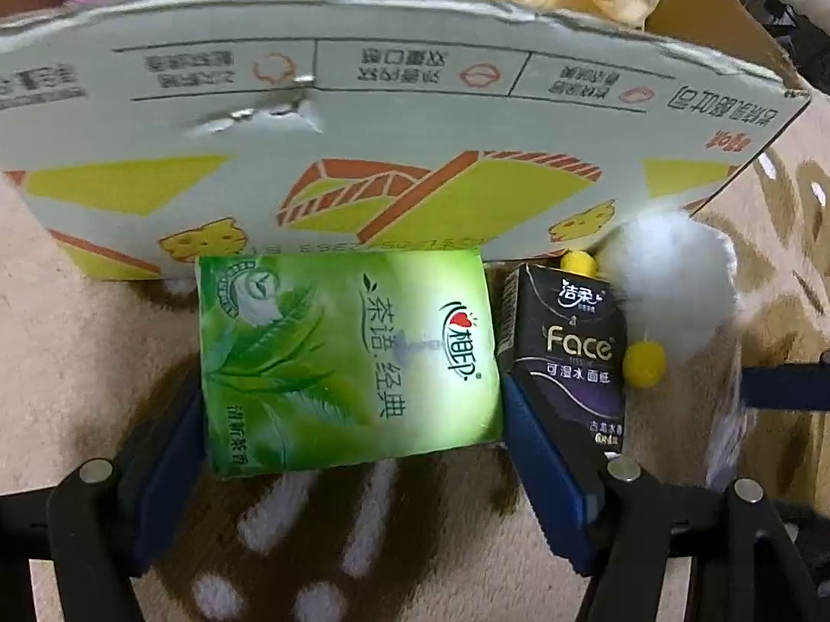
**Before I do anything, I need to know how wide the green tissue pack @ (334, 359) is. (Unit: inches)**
1.9 in.

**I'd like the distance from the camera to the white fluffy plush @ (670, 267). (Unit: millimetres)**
140 mm.

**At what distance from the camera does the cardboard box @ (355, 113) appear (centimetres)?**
9.2 cm.

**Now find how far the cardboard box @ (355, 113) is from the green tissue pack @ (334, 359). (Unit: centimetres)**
5.3 cm.

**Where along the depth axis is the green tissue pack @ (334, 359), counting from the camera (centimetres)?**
10.3 cm.

